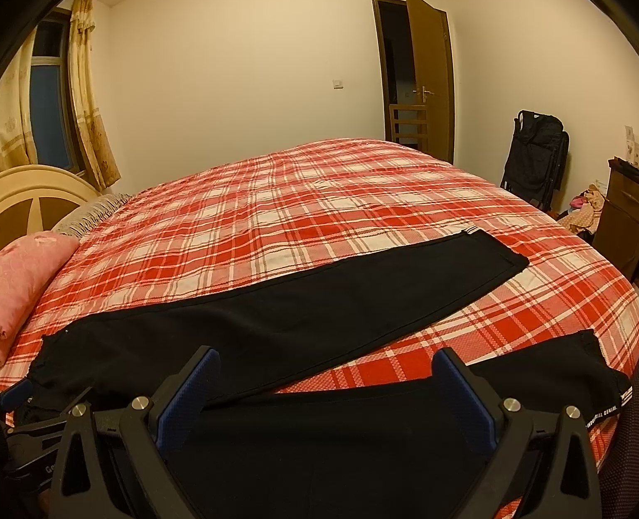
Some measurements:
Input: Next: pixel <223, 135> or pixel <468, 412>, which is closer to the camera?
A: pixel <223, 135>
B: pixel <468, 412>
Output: B
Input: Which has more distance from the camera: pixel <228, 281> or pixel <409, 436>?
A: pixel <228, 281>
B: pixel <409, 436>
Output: A
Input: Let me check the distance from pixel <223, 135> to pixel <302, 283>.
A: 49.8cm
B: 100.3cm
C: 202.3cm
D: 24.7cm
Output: C
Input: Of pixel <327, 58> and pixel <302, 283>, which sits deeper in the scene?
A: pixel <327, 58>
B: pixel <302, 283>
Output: A
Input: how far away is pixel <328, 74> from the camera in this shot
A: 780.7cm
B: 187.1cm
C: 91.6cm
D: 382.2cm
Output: B
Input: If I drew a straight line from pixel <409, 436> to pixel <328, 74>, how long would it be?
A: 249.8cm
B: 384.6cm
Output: A
